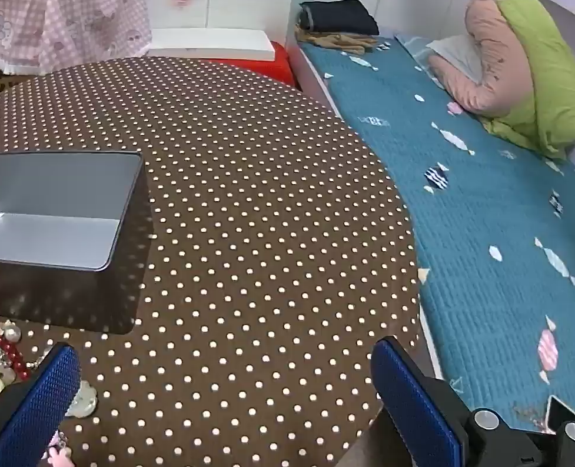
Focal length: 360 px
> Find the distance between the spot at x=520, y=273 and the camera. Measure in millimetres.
726
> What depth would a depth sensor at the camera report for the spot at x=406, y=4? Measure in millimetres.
1495
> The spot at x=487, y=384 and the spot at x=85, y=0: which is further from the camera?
spot at x=85, y=0
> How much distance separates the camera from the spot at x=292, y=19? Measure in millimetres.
1478
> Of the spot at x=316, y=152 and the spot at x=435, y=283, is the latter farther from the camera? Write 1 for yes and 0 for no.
1
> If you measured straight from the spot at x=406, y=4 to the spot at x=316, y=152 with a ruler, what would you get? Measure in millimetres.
1661
